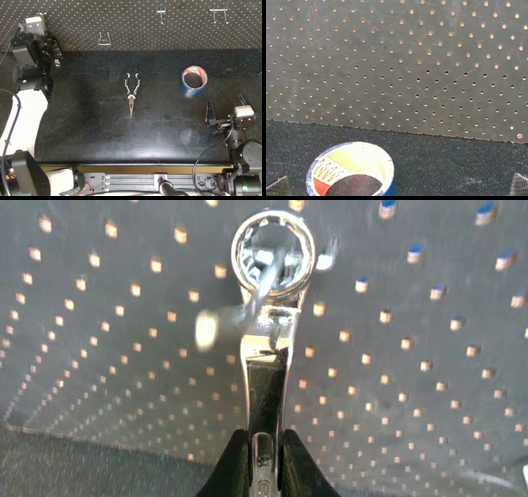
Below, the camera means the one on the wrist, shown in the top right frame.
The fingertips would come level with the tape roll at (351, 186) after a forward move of 5.1 inches.
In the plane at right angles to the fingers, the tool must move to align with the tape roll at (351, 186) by 2.4 inches to the left and 5.8 inches down.
